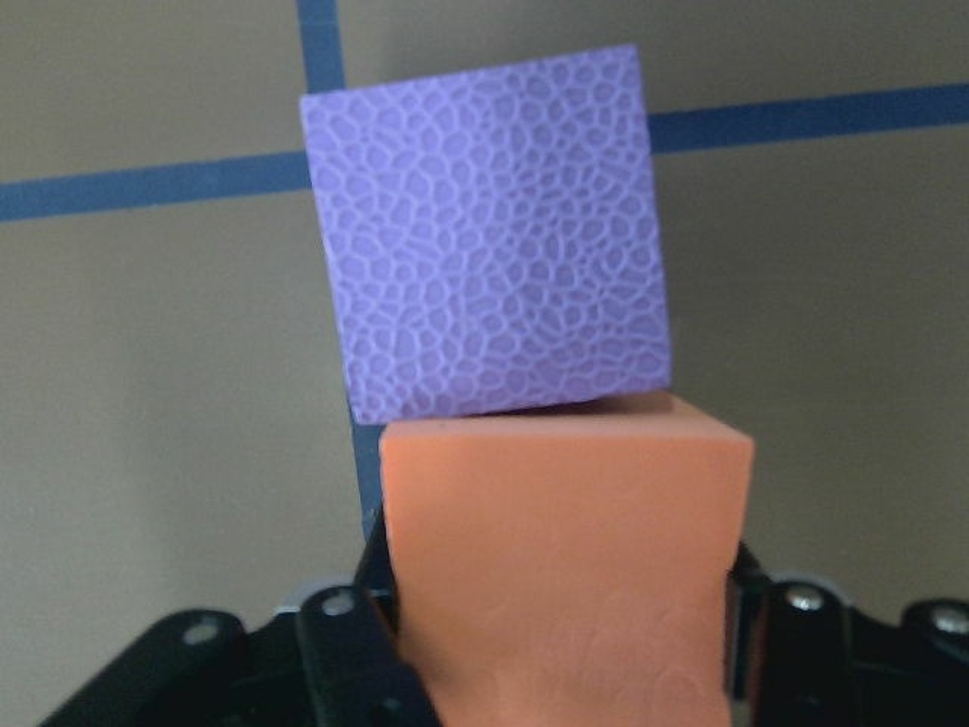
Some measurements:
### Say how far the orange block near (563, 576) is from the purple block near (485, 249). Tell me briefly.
roughly 0.056 m

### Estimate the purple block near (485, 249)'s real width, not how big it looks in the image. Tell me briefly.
0.055 m

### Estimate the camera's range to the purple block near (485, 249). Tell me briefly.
Depth: 0.118 m.

